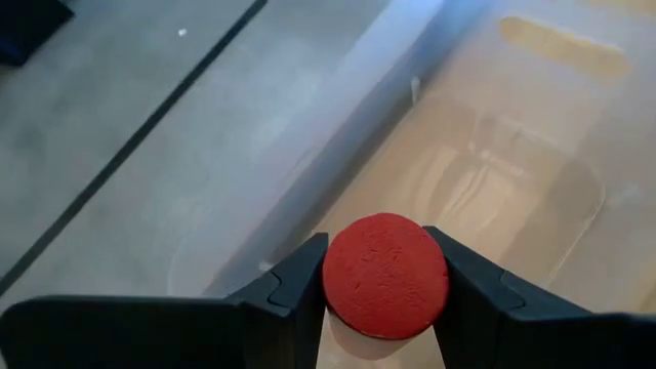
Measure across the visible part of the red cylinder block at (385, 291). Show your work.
Real span ≈ 2.9 cm
Edge pixels: (385, 213), (385, 339)
Span in pixels = 339 - 213 = 126 px
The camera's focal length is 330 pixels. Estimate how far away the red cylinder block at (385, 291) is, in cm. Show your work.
Depth = focal length × real span / span in pixels = 330 × 2.9 / 126 = 7.6 cm
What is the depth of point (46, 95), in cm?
177.7
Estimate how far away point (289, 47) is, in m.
1.453
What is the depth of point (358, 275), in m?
0.078
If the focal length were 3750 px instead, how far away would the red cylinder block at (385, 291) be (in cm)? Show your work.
Depth = focal length × real span / span in pixels = 3750 × 2.9 / 126 = 86.3 cm
